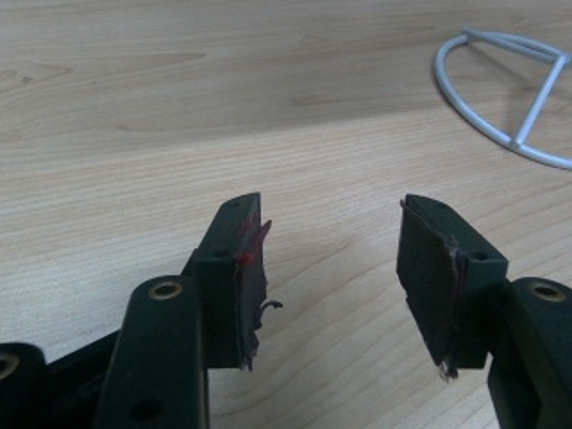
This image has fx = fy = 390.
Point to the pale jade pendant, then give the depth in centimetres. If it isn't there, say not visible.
not visible
Which is the far one, point (367, 67) or point (172, 218)? Reply in plain English.
Of point (367, 67) and point (172, 218), the more distant from the viewpoint is point (367, 67).
Camera distance of point (517, 401)? Reply in plain English.
The depth of point (517, 401) is 6.3 cm.
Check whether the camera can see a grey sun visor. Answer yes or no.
No
Give the pixel coordinates of the table. If it isn't there, say not visible.
(97, 134)
